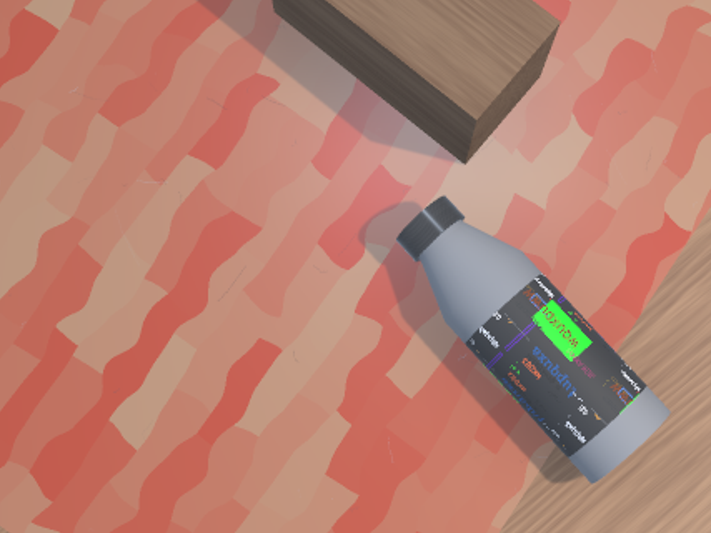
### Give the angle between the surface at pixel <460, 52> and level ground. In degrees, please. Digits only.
0

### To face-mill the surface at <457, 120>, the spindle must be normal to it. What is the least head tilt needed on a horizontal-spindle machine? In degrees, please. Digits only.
0

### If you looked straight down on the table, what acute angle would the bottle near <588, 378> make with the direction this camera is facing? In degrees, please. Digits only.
38

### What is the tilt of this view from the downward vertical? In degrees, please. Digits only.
11

